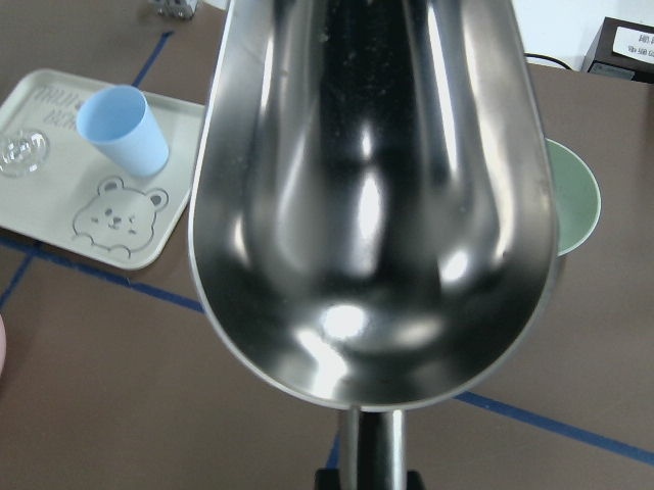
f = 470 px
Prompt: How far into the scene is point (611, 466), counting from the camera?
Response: Approx. 39.4 cm

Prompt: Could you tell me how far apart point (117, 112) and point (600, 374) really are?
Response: Approx. 55.1 cm

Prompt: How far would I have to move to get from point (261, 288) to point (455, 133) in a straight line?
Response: Approx. 9.4 cm

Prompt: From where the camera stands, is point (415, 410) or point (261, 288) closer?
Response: Point (261, 288)

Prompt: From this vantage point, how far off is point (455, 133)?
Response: Approx. 18.1 cm

